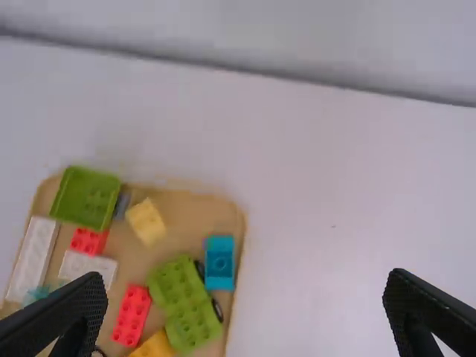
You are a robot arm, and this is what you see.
Would you mind estimating how wide the yellow block at (x=144, y=219) is?
0.034 m

Could you tell me how far apart the yellow block at (x=144, y=219) and the tan tray at (x=195, y=213) really are?
0.061 m

